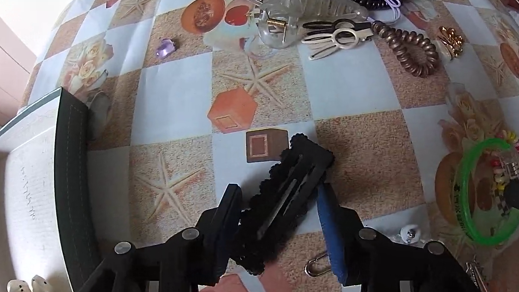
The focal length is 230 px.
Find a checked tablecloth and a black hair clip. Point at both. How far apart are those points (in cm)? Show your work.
Checked tablecloth: pixel (352, 83), depth: about 15.0 cm
Black hair clip: pixel (285, 203), depth: about 11.7 cm
Gap in the image plane: about 8.4 cm
Depth gap = 15.0 - 11.7 = 3.3 cm
Total distance = sqrt(gap in the image plane^2 + depth gap^2) = sqrt(8.4^2 + 3.3^2) = 9.0 cm
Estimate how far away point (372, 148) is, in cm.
13.4
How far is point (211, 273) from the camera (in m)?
0.064
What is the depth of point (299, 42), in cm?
16.2
